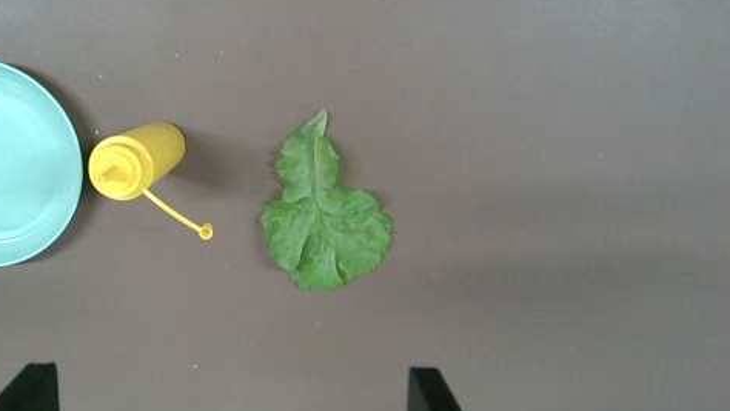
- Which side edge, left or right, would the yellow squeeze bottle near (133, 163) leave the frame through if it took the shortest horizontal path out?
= left
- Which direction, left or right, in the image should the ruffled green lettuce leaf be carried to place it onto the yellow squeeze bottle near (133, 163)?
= left
